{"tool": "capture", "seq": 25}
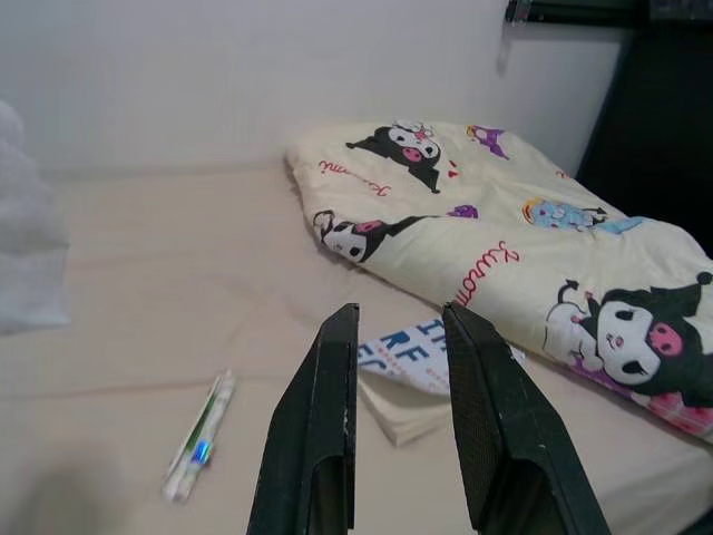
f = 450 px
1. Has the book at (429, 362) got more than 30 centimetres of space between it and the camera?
yes
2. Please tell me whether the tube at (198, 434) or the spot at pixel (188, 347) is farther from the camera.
the spot at pixel (188, 347)
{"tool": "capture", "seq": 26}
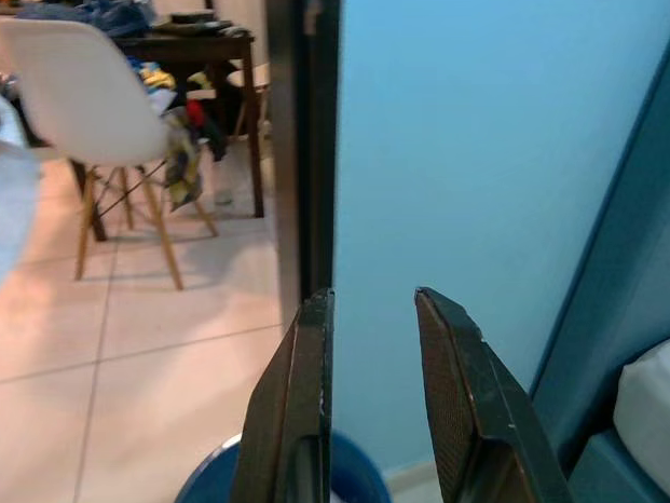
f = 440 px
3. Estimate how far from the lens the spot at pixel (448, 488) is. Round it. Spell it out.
eight centimetres
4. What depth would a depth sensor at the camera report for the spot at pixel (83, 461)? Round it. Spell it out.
one hundred two centimetres
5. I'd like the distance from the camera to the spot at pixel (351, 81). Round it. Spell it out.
forty-two centimetres
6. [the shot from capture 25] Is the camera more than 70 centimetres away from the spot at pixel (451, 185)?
yes
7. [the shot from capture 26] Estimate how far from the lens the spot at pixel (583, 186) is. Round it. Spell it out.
sixty-one centimetres
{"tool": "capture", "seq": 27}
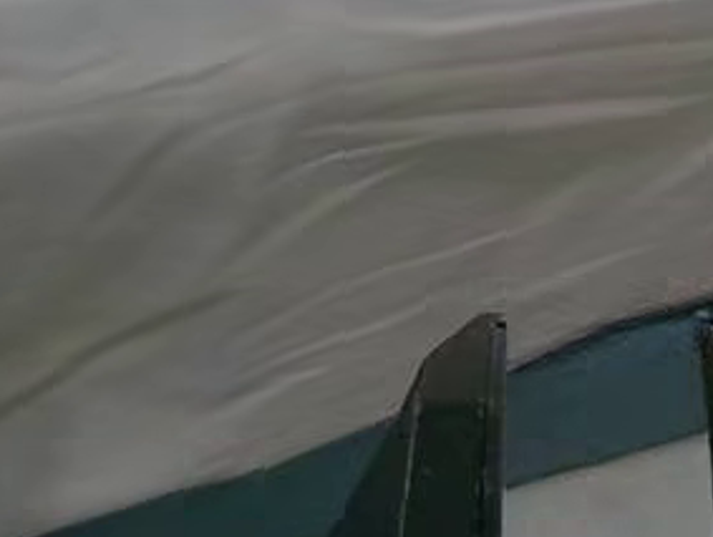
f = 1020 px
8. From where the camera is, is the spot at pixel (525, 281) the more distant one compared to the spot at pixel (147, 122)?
yes
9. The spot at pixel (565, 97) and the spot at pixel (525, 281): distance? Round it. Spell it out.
ten centimetres
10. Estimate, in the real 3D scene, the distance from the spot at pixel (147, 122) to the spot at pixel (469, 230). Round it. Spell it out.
twelve centimetres
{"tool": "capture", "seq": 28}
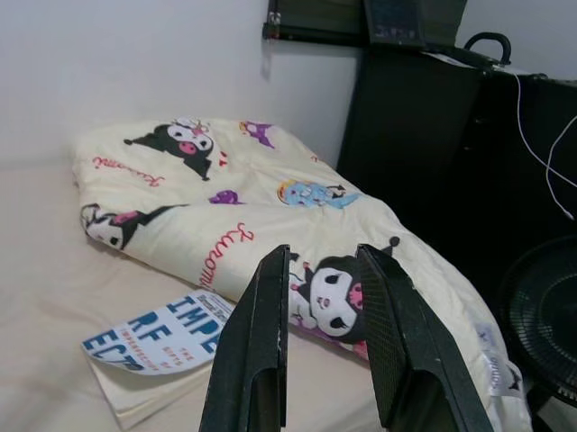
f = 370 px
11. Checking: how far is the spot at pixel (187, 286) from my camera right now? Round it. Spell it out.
sixty-three centimetres
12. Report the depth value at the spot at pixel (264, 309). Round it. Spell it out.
eight centimetres
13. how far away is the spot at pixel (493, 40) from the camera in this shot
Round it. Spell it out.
one hundred twenty-four centimetres
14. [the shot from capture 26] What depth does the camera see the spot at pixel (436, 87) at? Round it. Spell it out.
forty-five centimetres
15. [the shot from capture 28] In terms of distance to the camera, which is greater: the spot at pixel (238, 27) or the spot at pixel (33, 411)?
the spot at pixel (238, 27)
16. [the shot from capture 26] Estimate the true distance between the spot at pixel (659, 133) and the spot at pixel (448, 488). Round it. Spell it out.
sixty-two centimetres
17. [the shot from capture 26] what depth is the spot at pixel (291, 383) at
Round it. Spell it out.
seven centimetres
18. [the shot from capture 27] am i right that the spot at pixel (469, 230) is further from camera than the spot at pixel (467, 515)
yes
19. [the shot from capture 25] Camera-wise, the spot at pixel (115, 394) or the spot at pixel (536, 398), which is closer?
the spot at pixel (536, 398)
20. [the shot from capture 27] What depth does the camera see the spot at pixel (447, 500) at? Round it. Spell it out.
eight centimetres
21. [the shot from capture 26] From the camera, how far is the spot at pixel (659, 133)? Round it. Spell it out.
fifty-three centimetres
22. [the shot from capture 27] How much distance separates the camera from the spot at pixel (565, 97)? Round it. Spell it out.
thirty-three centimetres
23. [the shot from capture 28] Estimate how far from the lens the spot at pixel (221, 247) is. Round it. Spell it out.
sixty centimetres
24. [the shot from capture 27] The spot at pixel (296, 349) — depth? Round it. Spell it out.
forty centimetres
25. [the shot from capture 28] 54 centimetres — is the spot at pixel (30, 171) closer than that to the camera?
no
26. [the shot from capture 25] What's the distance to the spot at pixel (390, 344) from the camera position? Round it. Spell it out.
sixty-one centimetres
